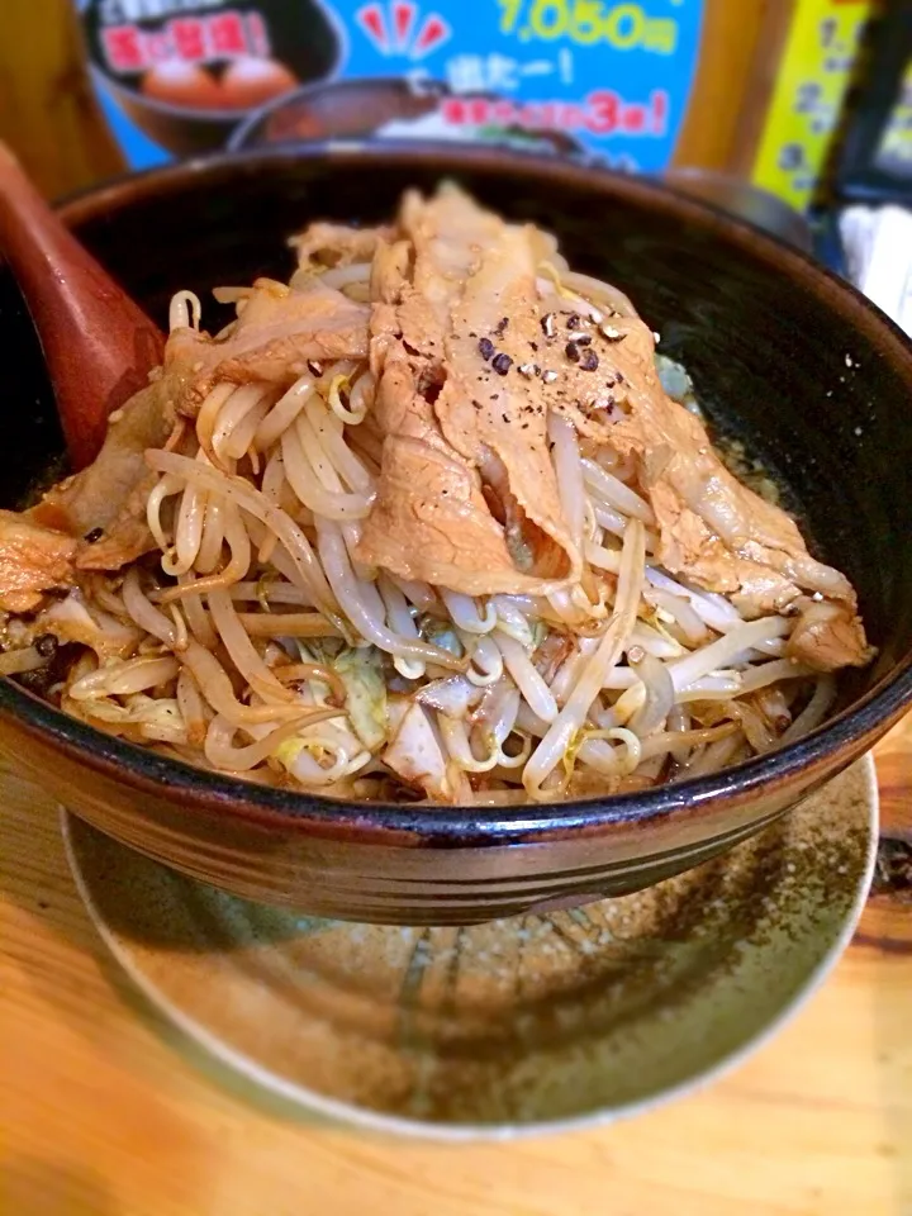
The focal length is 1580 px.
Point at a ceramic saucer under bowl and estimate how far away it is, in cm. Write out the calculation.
Position in the image: (500, 981)
Endpoints: (158, 1006), (836, 955)
Span in the image = √((836 − 158)² + (1006 − 955)²) = 680 px
Actual span ≈ 16.5 cm
Distance from the camera = focal length × actual span ÷ span in the image = 1580 × 16.5 ÷ 680 = 38.3 cm
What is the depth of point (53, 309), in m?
0.421
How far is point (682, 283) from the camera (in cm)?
47.3
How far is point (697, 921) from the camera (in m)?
0.398
